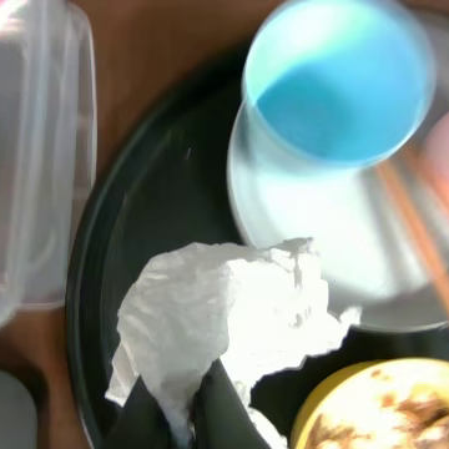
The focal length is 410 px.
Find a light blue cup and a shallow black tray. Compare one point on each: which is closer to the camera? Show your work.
Light blue cup: at (341, 72), depth ≈ 20.1 cm
Shallow black tray: at (157, 210), depth ≈ 25.1 cm
Comparison: 20.1 < 25.1
Answer: light blue cup
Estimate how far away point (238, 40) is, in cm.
26.6
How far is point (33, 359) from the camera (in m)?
0.244
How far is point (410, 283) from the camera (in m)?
0.242
